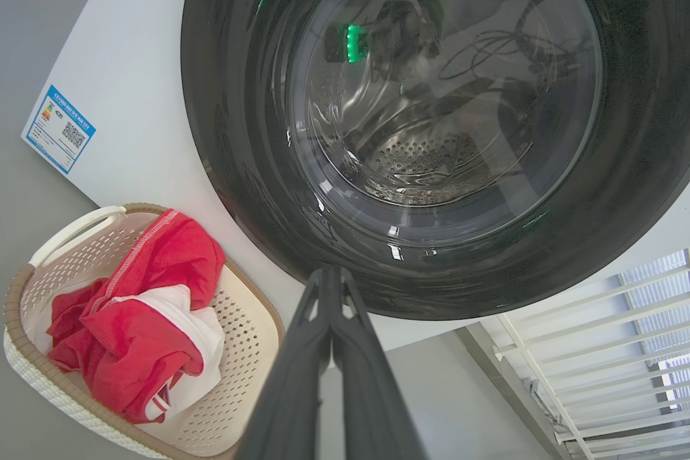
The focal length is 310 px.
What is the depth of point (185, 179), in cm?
36.5
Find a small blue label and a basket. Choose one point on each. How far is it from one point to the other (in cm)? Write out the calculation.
Small blue label: pixel (60, 132), depth: about 35.5 cm
Basket: pixel (83, 252), depth: about 31.1 cm
Gap across the image: about 15.0 cm
Depth gap = 35.5 - 31.1 = 4.4 cm
Straight-line distance = sqrt(gap across the image^2 + depth gap^2) = sqrt(15.0^2 + 4.4^2) = 15.6 cm
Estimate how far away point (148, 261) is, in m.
0.351
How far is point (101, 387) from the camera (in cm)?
26.6
